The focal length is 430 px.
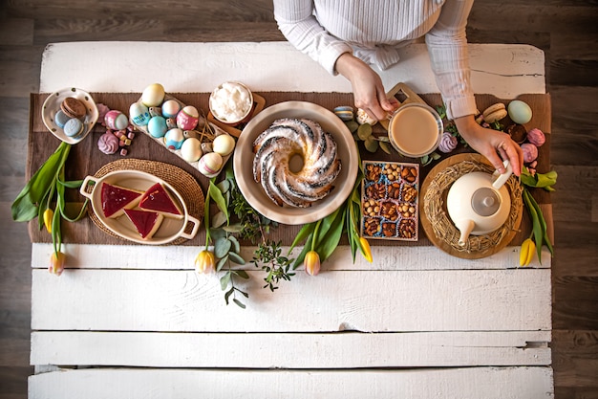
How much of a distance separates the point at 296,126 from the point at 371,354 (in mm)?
685

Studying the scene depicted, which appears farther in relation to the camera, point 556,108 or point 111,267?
point 556,108

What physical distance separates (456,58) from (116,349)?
123 centimetres

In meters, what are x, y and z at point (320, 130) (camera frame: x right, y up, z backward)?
(0.06, 0.18, -1.13)

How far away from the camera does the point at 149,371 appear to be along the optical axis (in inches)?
48.7

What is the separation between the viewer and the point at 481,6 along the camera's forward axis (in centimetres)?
174

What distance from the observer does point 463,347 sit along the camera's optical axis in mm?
1247

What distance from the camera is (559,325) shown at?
67.7 inches

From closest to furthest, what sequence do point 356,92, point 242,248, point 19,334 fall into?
point 356,92
point 242,248
point 19,334

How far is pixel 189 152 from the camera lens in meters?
1.16

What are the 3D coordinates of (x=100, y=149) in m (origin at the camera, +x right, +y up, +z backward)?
(-0.56, 0.14, -1.21)

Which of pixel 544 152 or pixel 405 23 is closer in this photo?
pixel 405 23

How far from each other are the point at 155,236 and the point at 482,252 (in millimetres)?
914

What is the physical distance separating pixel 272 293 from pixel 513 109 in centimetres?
87

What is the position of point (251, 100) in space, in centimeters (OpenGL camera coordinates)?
(-13, 27, -118)

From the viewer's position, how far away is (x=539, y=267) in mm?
1247

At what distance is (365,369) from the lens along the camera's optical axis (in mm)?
1256

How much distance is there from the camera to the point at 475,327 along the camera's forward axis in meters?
1.25

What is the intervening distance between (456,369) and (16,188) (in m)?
1.74

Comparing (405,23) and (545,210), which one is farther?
(545,210)

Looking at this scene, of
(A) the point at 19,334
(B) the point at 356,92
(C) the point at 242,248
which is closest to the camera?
(B) the point at 356,92

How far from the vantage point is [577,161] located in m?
1.73

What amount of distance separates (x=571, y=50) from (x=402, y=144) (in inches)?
44.4
